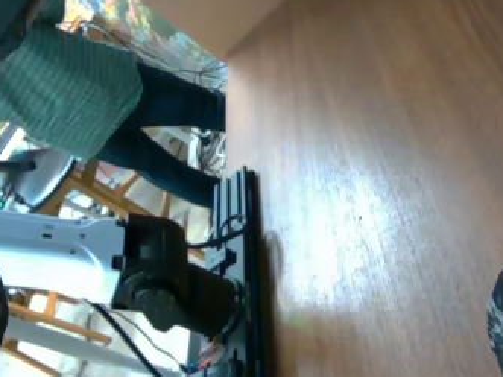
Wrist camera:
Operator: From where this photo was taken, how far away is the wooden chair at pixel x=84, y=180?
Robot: Approximately 191cm.
